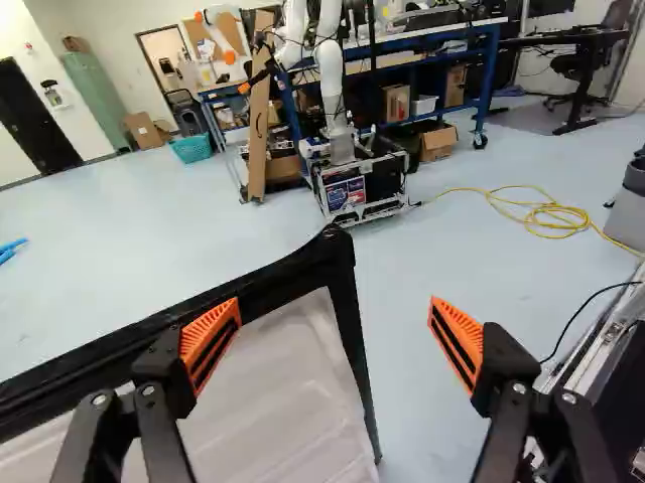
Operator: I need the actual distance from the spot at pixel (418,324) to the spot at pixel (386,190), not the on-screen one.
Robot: 87.1 cm
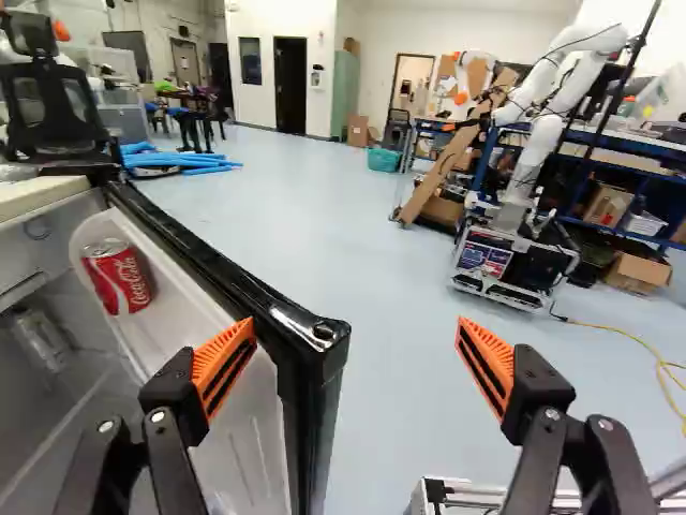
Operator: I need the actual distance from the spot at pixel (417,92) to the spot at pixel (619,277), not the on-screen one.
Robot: 636.0 cm
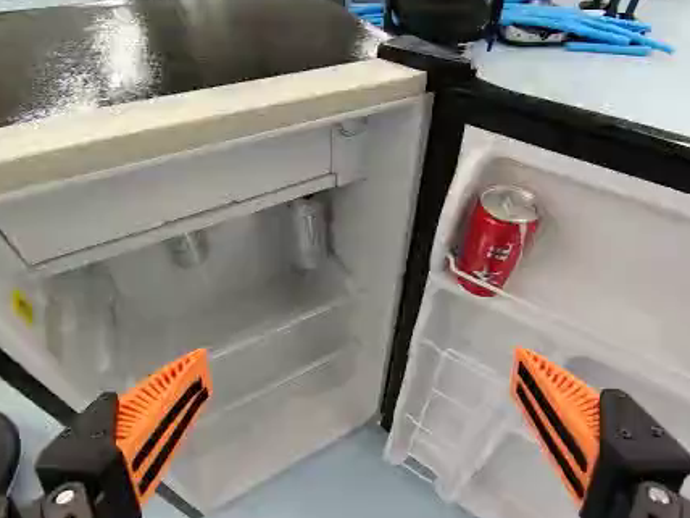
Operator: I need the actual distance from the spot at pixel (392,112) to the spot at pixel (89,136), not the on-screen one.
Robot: 28.0 cm
